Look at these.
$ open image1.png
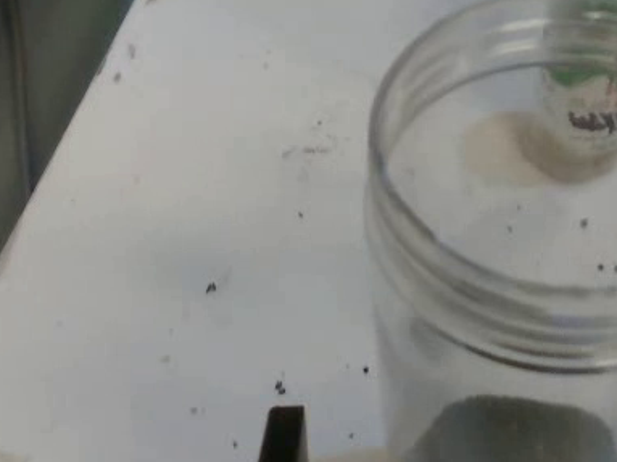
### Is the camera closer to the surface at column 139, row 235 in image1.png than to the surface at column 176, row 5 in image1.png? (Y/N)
Y

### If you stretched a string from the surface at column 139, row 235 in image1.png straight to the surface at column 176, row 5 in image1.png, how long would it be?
~12.8cm

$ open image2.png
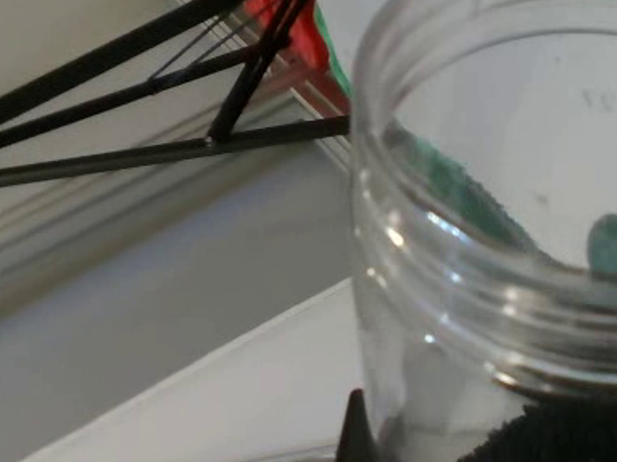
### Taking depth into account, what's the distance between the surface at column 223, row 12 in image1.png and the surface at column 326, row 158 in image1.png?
Close to 10.1cm.

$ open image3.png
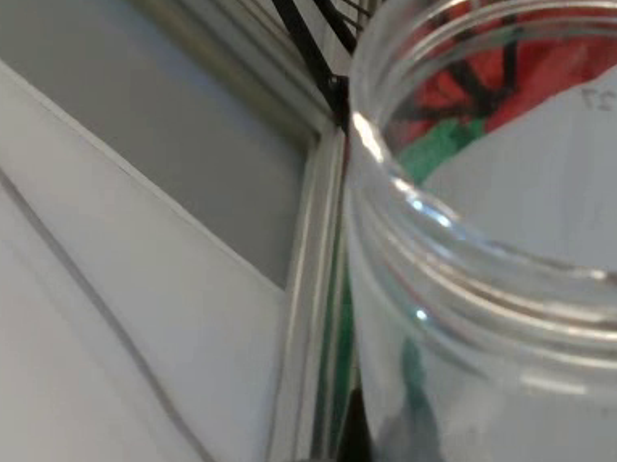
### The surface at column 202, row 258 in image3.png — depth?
The surface at column 202, row 258 in image3.png sits about 92.2cm away.

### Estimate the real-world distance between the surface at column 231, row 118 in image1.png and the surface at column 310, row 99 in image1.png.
Around 3.4cm, point to point.

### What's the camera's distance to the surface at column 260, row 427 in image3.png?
Looks like 83.9cm.

